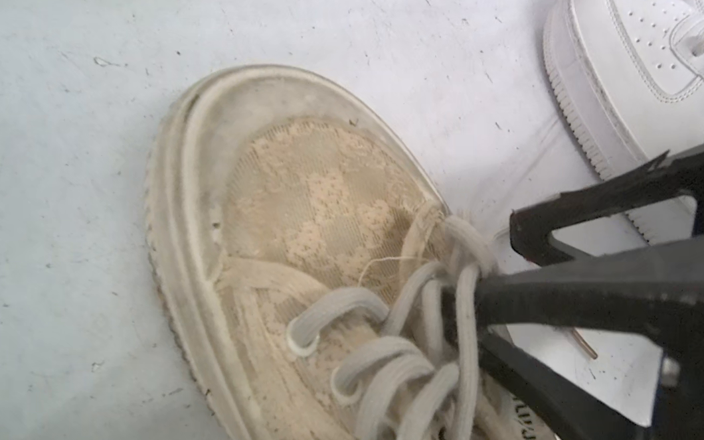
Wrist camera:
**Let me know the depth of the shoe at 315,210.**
142 millimetres.

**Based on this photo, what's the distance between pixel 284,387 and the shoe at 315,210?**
52 millimetres.

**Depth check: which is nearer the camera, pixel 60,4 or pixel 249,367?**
Pixel 249,367.

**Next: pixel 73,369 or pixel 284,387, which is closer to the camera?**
Pixel 284,387.

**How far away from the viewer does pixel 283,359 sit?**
113 millimetres.

